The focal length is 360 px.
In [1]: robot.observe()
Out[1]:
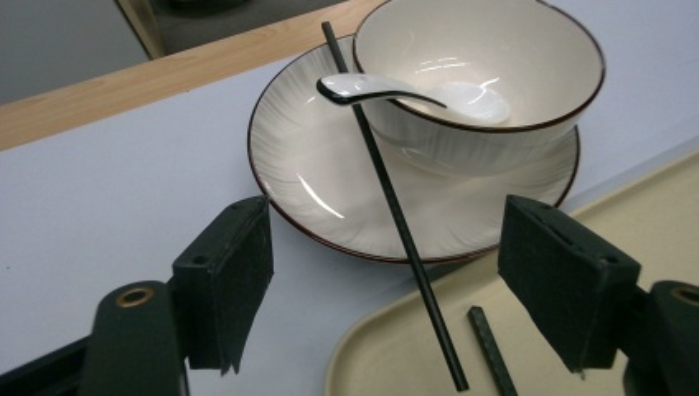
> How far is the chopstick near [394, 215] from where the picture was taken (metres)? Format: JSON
{"result_m": 0.161}
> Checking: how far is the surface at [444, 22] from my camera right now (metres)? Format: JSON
{"result_m": 0.200}
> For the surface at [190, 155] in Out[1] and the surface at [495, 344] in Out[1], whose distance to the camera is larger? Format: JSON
{"result": "surface at [190, 155] in Out[1]"}
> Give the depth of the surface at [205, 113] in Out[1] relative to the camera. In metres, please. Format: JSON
{"result_m": 0.263}
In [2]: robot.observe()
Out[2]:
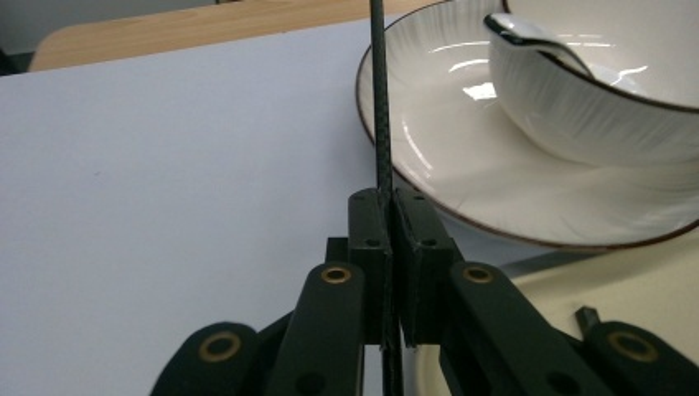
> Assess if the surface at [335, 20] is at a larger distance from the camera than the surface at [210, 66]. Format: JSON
{"result": true}
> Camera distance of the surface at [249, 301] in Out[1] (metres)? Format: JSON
{"result_m": 0.085}
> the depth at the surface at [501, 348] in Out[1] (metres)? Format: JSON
{"result_m": 0.156}
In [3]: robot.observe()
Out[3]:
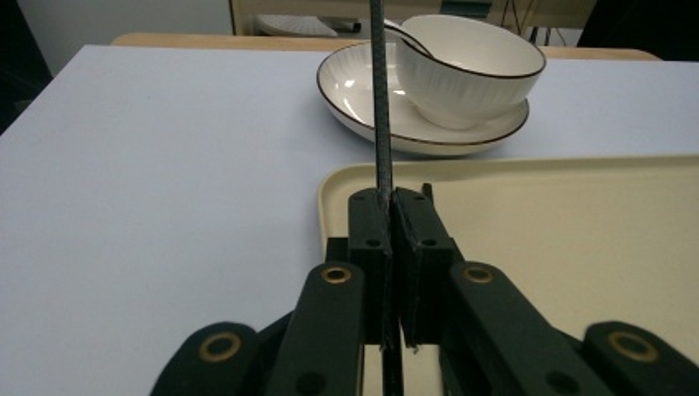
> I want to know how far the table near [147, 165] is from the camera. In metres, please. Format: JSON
{"result_m": 0.249}
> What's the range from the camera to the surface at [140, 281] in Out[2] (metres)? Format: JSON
{"result_m": 0.163}
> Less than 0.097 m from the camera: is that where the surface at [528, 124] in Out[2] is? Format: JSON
{"result": false}
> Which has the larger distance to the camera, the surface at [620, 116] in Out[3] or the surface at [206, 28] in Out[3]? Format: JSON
{"result": "surface at [206, 28] in Out[3]"}
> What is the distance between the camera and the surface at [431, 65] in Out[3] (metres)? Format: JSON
{"result_m": 0.247}
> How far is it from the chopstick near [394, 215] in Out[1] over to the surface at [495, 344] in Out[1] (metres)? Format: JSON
{"result_m": 0.071}
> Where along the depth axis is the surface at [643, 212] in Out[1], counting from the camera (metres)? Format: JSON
{"result_m": 0.189}
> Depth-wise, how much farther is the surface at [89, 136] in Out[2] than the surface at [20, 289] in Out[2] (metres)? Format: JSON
{"result_m": 0.052}
